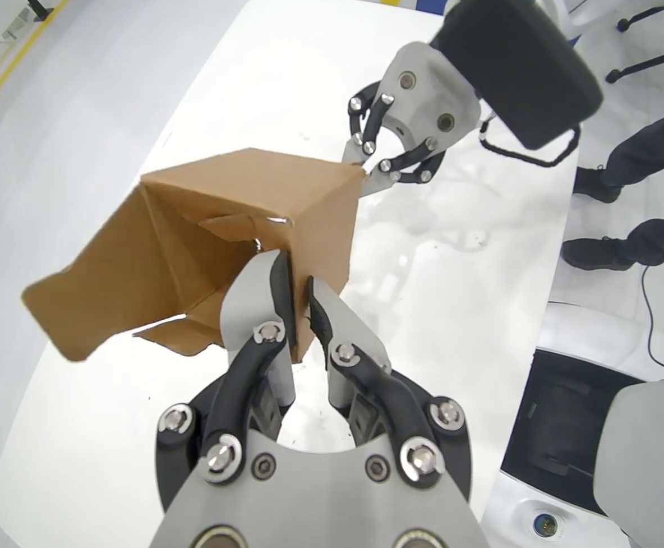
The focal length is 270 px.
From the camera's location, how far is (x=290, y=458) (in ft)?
0.192

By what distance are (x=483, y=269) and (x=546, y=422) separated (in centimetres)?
60.0

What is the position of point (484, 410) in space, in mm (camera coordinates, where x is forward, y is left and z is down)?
(294, -169, 150)

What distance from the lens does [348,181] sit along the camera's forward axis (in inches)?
6.07

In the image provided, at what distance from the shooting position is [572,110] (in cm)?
10.0

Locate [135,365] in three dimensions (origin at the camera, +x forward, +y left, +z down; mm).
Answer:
(326, 255, 119)

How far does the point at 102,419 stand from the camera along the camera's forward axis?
311 mm

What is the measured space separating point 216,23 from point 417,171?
1966 mm

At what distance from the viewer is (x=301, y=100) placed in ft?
1.347

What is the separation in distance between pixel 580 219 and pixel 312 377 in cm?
125.7

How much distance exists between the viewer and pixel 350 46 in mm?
429

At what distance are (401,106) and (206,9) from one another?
2.096 meters

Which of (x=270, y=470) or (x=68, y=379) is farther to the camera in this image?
(x=68, y=379)

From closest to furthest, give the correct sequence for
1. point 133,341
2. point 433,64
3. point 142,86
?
1. point 433,64
2. point 133,341
3. point 142,86

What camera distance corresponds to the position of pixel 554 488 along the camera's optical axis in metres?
0.555

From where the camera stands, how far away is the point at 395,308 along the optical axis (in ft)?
1.074

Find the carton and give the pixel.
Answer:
(239, 224)
